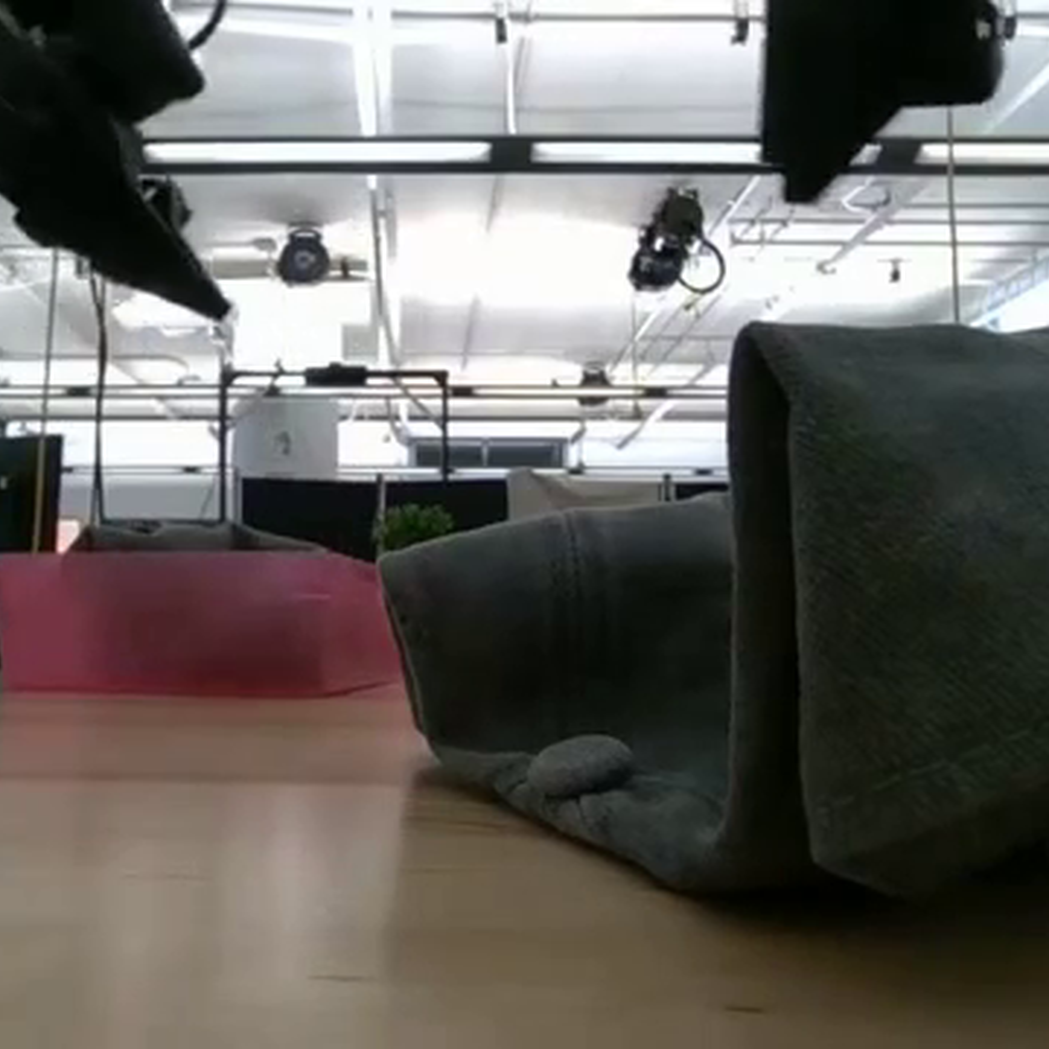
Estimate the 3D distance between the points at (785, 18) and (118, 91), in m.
0.294
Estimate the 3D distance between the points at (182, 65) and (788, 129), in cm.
28.6
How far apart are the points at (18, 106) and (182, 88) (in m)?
0.123
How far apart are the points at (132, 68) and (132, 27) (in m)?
0.016
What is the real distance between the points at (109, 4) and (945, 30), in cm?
32.8
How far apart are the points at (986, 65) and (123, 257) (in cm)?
33.2
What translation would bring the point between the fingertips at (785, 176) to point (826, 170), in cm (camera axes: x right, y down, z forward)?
1.4, -0.3, 0.4
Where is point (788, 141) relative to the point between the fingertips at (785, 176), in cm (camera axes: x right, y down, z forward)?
-0.5, -0.5, -1.5
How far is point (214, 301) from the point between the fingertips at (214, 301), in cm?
1.8
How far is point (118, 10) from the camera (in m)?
0.415
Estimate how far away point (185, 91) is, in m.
0.459
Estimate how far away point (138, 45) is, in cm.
41.5
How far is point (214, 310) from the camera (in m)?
0.454
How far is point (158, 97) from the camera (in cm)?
45.5
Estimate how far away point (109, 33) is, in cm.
41.6
